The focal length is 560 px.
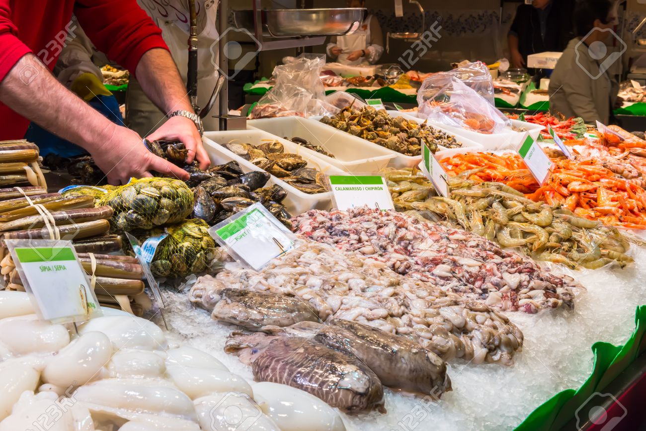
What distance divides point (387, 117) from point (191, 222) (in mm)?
2330

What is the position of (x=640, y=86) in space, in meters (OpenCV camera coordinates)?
(4.14, -1.68, 7.29)

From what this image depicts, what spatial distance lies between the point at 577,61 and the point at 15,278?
239 inches

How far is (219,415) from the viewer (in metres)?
1.03

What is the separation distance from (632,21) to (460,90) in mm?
5743

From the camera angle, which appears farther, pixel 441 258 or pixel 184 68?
pixel 184 68

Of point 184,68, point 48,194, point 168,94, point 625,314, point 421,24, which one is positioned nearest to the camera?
point 48,194

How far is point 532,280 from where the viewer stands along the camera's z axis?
1906mm

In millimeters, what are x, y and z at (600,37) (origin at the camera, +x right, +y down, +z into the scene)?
(2969, -1907, 6004)

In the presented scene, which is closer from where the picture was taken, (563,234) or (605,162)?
(563,234)

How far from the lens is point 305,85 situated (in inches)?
176

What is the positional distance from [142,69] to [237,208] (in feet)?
4.73

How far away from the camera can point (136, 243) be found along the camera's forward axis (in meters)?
1.64

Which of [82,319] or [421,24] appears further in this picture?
[421,24]

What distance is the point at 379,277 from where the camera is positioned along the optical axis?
180 centimetres

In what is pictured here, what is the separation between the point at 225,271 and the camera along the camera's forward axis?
6.02 feet

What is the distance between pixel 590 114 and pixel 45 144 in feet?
17.5

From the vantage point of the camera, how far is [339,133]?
143 inches

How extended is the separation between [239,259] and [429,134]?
7.31 ft

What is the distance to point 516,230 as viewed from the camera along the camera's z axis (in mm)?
2398

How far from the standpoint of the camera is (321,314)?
1.60 m

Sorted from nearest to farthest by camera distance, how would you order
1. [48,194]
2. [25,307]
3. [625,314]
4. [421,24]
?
[25,307]
[48,194]
[625,314]
[421,24]

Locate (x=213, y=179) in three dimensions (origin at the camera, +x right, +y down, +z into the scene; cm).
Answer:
(-45, -15, 234)
